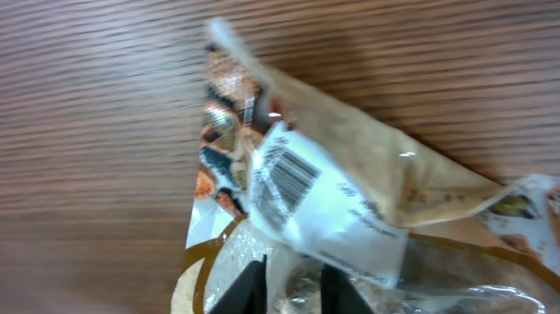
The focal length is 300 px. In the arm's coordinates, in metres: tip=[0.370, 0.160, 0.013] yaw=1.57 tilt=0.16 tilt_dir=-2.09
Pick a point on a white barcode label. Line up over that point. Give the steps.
White barcode label: pixel (312, 211)
Where the gripper would land: (294, 263)
Error right in the image ≈ 0.006 m
Error up in the image ≈ 0.021 m
Image right, in the arm's axes = (cos(yaw), sin(yaw)) = (cos(1.57), sin(1.57)) = (0.001, 1.000)
Image up, in the arm's axes = (-sin(yaw), cos(yaw)) = (-1.000, 0.001)
Move = error right × image right + error up × image up = 0.006 × (0.001, 1.000) + 0.021 × (-1.000, 0.001) = (-0.021, 0.006) m
Target = tip + move = (0.370, 0.160) + (-0.021, 0.006) = (0.349, 0.166) m
Distance to move = √((-0.021)² + 0.006²) = 0.022 m
Lined up before moving (within 0.02 m)? 0.022 ≥ 0.02, so no
